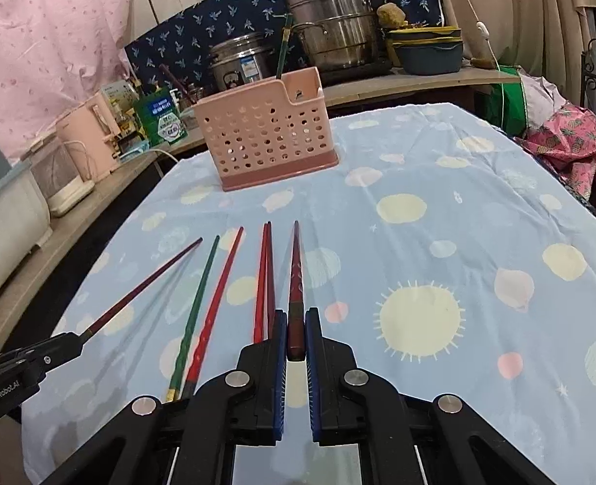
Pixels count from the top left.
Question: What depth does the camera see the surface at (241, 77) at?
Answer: 93.1 cm

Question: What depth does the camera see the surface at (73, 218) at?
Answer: 53.8 cm

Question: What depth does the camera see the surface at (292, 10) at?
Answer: 75.8 cm

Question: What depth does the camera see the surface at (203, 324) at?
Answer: 25.1 cm

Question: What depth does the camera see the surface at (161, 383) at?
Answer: 21.0 cm

